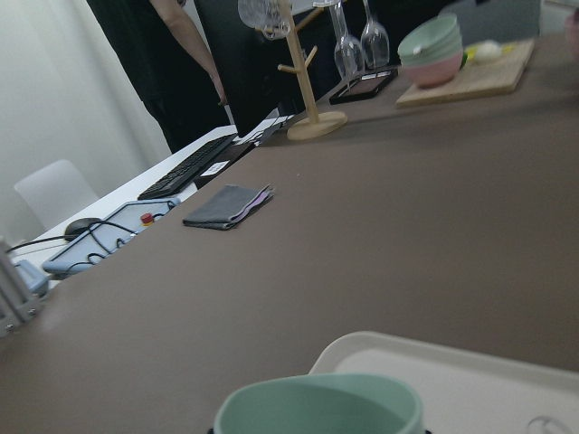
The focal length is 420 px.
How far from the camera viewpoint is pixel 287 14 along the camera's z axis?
2.823ft

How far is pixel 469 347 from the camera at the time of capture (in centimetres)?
33.7

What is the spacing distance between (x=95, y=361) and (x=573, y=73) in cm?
94.5

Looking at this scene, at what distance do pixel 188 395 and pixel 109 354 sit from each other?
0.473ft

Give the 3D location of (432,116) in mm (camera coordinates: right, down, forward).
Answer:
(285, -207, 841)

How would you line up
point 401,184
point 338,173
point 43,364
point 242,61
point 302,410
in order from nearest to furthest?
1. point 302,410
2. point 43,364
3. point 401,184
4. point 338,173
5. point 242,61

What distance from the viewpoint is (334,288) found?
45.7 cm

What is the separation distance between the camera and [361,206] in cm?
60.3

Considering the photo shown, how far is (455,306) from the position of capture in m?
0.381

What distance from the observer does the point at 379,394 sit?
16.9cm

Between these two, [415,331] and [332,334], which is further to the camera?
[332,334]

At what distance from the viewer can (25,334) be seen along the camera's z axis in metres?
0.571

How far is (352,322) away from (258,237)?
248 mm

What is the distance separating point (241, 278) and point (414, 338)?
240 mm

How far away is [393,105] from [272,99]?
361 mm

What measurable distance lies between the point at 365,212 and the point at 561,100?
0.427 meters

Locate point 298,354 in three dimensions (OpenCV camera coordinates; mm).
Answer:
(7, 125, 387)

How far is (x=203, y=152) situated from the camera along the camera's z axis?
1432mm

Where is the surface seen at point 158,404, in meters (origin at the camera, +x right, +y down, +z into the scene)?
(-0.120, 0.169, 0.384)

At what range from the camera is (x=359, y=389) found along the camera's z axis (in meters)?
0.172

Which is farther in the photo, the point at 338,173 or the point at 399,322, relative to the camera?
the point at 338,173

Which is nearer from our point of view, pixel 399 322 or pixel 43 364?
pixel 399 322

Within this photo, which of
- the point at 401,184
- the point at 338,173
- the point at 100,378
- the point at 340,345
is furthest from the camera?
the point at 338,173
